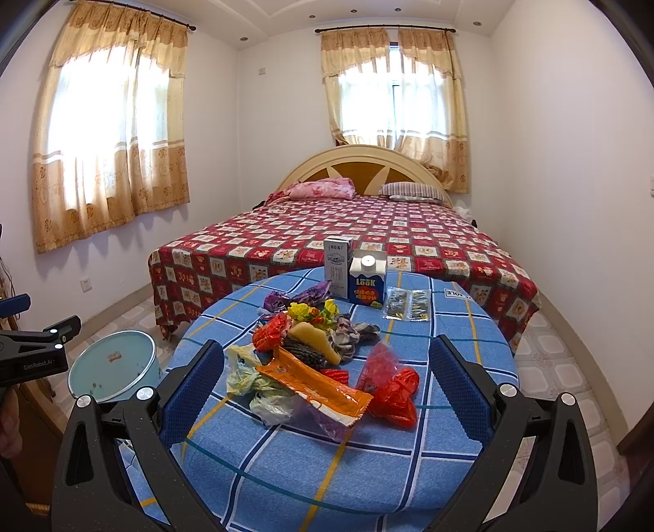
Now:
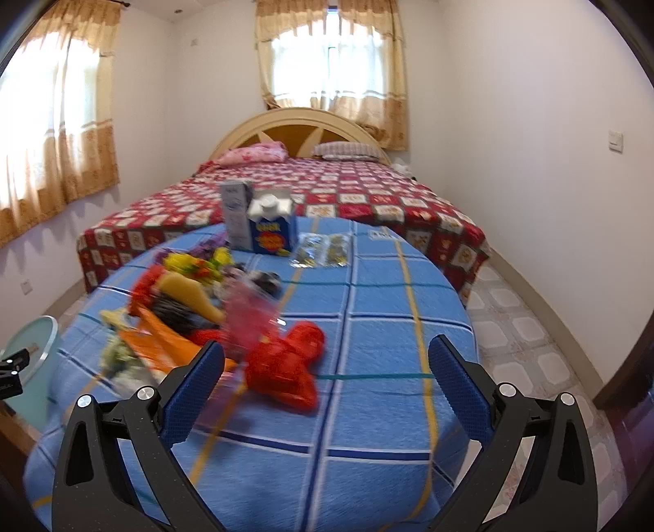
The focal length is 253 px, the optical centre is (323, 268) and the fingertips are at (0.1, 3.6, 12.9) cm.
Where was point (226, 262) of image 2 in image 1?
[334, 311]
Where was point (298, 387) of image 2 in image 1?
[406, 412]
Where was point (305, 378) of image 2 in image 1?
[411, 406]
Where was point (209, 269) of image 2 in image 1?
[323, 317]
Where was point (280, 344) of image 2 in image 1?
[396, 383]
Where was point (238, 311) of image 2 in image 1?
[376, 362]
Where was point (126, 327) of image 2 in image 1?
[258, 362]
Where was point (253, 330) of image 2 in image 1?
[384, 375]
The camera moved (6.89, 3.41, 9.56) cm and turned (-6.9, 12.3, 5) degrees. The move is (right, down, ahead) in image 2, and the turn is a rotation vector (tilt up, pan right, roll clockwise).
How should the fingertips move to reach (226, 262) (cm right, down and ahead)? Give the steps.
Match in image 1: (334, 311)
Lens distortion: too large to triangulate
Estimated depth ≈ 34.8 cm
Right of the camera ≈ -14.0 cm
Down from the camera ≈ -0.9 cm
Offset = (right, down, depth) - fingertips = (-14.0, -0.9, 34.8) - (0.1, 3.6, 12.9) = (-14.1, -4.5, 21.9) cm
Between the fingers? no
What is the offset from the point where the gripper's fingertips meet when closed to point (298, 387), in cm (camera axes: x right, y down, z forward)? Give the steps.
Match in image 1: (406, 412)
Lens distortion: too large to triangulate
Estimated depth ≈ 17.4 cm
Right of the camera ≈ -1.9 cm
Down from the camera ≈ 8.9 cm
Offset = (right, down, depth) - fingertips = (-1.9, 8.9, 17.4) - (0.1, 3.6, 12.9) = (-2.0, 5.3, 4.5) cm
Between the fingers? no
